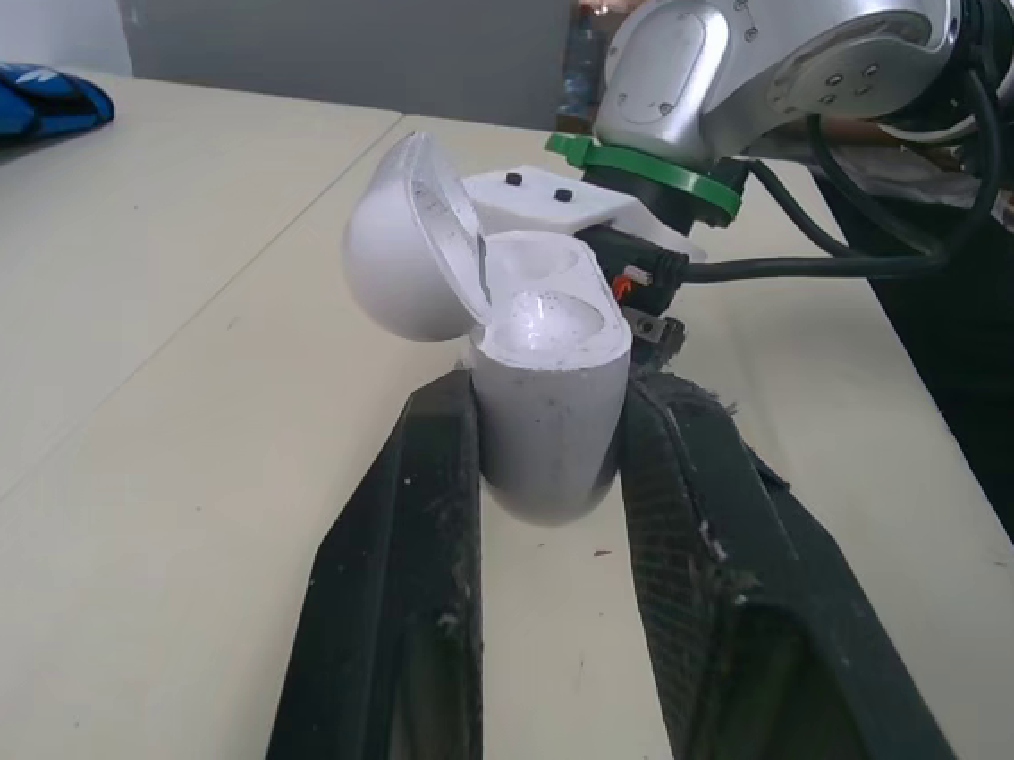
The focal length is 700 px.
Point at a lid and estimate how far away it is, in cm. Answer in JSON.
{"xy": [414, 249], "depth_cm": 8.9}
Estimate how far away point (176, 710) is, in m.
0.19
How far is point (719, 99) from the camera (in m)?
0.24
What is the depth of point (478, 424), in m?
0.08
